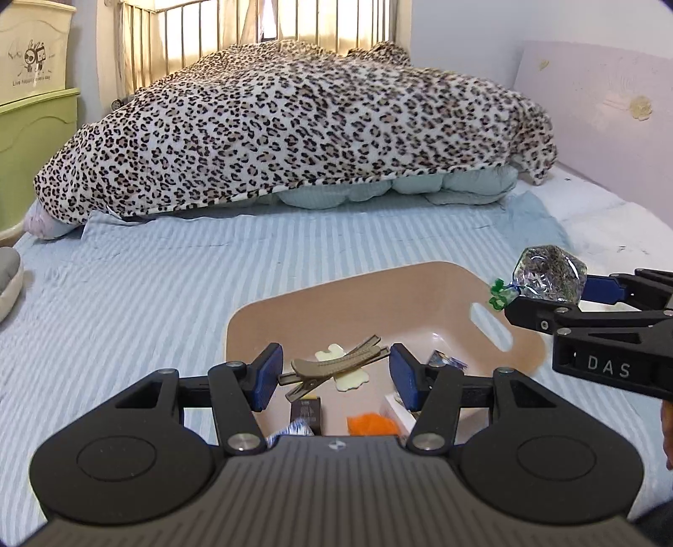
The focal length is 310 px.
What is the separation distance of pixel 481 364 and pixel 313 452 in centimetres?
37.2

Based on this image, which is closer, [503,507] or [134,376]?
[503,507]

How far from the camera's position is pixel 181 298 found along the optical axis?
483 millimetres

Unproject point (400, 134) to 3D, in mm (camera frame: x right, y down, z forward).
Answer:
(144, -325, 668)

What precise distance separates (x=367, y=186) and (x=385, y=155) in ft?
0.366

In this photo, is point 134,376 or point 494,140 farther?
point 494,140

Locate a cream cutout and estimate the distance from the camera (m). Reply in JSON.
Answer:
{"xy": [349, 379], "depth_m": 0.374}

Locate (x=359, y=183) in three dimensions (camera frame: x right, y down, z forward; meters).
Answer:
(0.052, -0.217, 0.728)

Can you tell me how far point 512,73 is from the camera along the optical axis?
112.2cm

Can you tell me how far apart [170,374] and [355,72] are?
808 millimetres

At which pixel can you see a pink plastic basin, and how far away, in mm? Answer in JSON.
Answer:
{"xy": [370, 290], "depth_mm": 378}

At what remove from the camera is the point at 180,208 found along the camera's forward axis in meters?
0.709

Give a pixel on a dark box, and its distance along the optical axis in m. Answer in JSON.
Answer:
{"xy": [307, 414], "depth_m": 0.304}

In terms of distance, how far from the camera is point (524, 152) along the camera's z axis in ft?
2.485

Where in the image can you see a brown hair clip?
(332, 366)

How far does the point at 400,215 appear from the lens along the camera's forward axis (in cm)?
74.8

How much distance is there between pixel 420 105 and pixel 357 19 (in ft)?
4.596

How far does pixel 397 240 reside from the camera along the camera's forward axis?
2.168 feet

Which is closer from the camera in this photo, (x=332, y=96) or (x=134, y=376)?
(x=134, y=376)

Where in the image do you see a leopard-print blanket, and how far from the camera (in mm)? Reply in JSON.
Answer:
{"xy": [294, 130], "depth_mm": 650}

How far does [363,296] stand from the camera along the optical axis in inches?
14.91

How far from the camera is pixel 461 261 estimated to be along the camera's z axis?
586 millimetres
